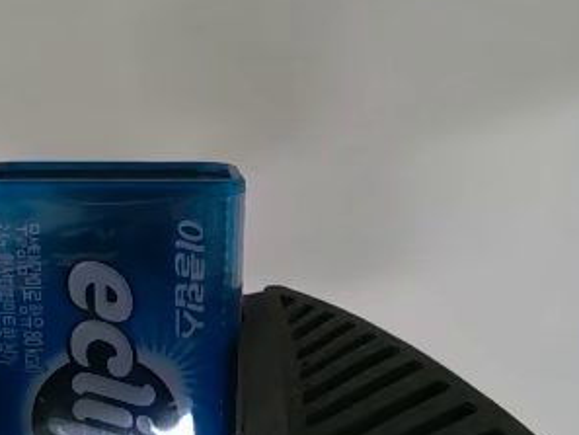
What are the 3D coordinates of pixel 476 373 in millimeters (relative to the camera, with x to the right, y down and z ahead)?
(46, 39, 199)

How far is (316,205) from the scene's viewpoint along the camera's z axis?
19.1cm

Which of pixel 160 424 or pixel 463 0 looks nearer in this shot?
pixel 160 424

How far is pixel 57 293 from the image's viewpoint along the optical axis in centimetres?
10.2

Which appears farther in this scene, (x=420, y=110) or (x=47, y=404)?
(x=420, y=110)

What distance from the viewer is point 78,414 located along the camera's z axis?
0.105m

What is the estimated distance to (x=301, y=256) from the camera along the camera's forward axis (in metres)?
0.192

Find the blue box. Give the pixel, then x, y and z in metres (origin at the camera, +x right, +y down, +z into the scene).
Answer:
(110, 416), at (-0.025, 0.028, 0.105)

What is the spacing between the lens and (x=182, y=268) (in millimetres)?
104

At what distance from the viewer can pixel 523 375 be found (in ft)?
0.657

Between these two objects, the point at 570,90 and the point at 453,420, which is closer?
the point at 453,420

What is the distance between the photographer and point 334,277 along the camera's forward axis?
193mm

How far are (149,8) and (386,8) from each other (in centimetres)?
5.6

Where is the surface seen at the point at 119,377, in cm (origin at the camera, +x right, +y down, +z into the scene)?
(-2.4, 2.2, 10.5)

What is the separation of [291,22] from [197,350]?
0.335 feet

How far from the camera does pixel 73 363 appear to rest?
4.08 inches

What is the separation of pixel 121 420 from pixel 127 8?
11.0cm

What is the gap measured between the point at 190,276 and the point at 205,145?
0.284 feet
